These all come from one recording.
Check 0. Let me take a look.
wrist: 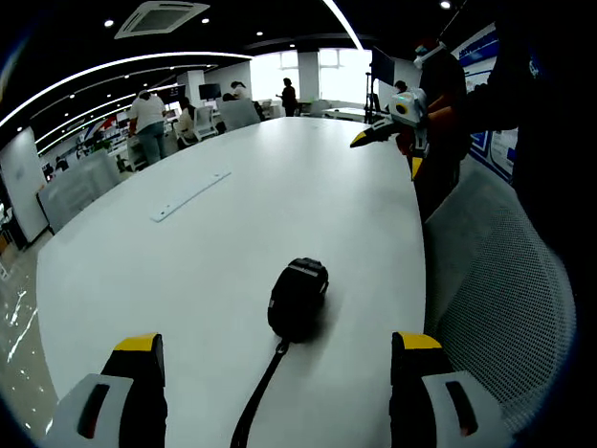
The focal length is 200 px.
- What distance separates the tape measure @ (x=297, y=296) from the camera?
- 18.2 centimeters
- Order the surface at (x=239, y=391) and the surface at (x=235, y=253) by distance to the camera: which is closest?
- The surface at (x=239, y=391)
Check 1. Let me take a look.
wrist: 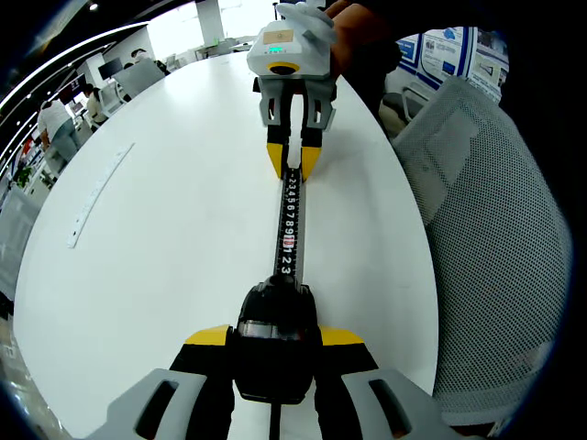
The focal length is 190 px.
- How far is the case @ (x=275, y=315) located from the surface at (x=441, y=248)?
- 23.7 centimeters
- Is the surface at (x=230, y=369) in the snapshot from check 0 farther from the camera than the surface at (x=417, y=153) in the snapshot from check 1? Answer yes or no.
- No
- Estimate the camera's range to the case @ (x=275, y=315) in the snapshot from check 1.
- 9.0 centimeters
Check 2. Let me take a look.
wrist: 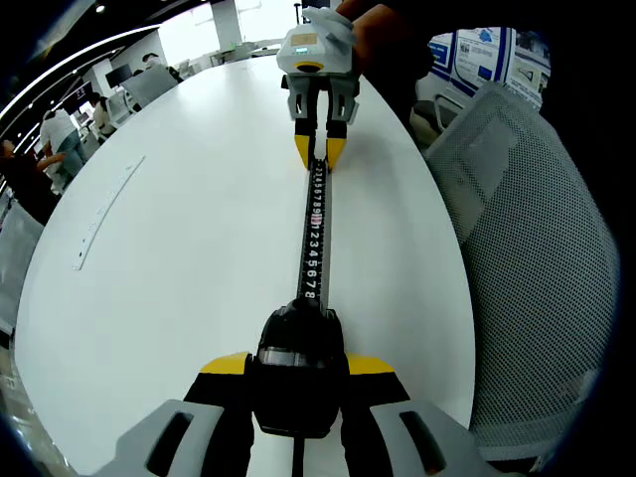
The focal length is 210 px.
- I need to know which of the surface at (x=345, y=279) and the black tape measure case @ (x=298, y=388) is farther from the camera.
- The surface at (x=345, y=279)
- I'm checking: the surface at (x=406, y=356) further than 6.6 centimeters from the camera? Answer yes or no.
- Yes
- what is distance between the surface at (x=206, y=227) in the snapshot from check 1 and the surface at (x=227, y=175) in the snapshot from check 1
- 8.6 centimeters
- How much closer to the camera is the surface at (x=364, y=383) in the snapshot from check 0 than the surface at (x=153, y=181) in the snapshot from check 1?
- 10.1 centimeters
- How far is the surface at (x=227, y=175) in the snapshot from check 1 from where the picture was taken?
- 25.8 centimeters
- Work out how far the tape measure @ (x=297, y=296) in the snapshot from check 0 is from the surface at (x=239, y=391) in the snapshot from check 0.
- 13.2 centimeters
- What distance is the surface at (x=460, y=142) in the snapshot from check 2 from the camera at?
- 22.0 centimeters
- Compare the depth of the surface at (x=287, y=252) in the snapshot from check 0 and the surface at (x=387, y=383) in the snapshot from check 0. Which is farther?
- The surface at (x=287, y=252) in the snapshot from check 0
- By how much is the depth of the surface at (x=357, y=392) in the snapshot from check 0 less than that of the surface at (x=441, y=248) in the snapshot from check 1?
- 3.2 centimeters
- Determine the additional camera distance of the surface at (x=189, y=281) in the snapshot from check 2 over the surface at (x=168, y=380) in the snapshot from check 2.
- 5.3 centimeters
